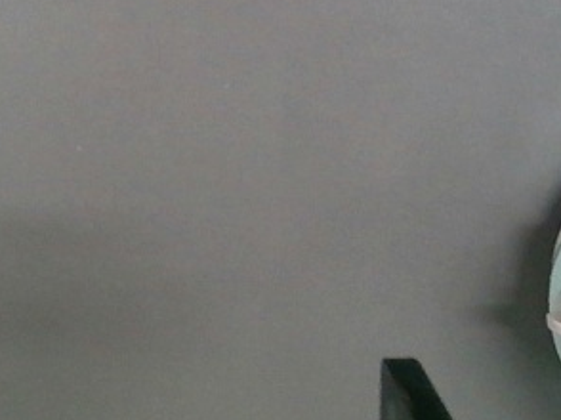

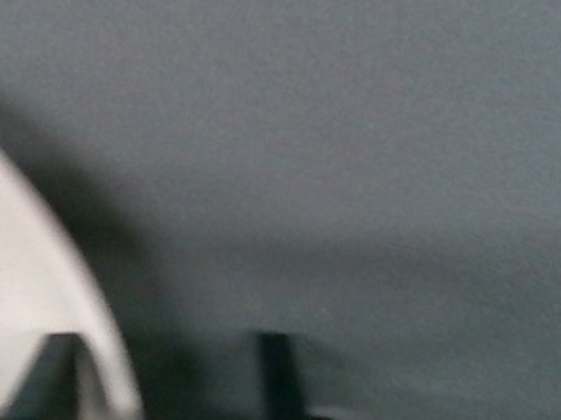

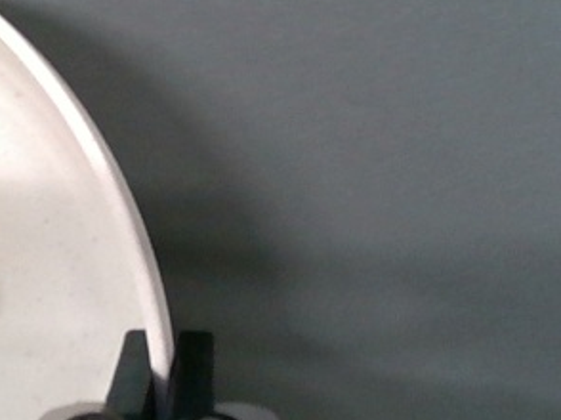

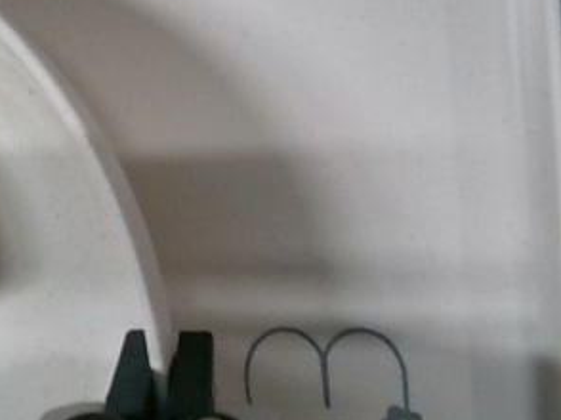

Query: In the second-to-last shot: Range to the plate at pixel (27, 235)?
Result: 19.5 cm.
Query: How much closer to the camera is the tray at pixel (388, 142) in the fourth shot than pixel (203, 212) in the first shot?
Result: 39.9 cm.
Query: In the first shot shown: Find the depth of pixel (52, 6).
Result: 53.2 cm.
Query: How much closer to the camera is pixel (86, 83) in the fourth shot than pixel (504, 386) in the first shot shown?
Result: 42.6 cm.
